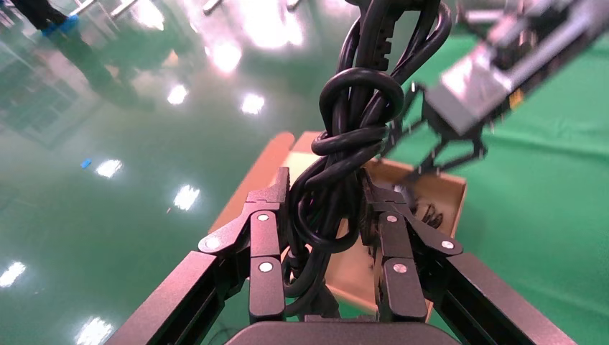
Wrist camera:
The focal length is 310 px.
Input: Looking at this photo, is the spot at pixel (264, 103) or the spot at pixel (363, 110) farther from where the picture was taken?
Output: spot at pixel (264, 103)
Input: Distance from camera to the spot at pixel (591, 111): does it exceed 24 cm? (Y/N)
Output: Y
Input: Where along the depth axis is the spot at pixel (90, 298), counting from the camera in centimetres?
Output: 60.3
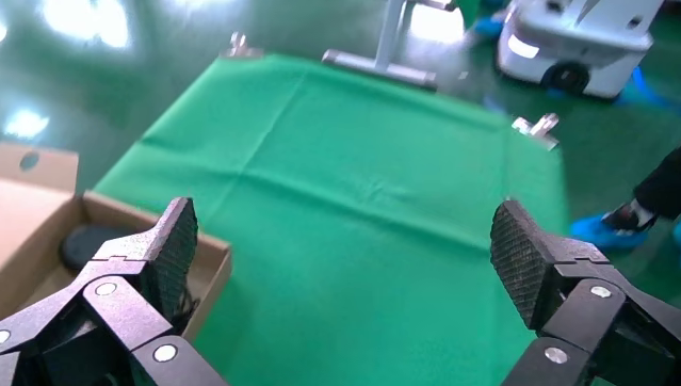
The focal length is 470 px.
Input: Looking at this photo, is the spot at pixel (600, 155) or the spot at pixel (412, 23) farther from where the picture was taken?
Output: spot at pixel (412, 23)
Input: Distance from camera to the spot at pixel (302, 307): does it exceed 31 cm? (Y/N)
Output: Y
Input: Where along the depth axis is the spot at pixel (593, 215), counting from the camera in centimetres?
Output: 176.3
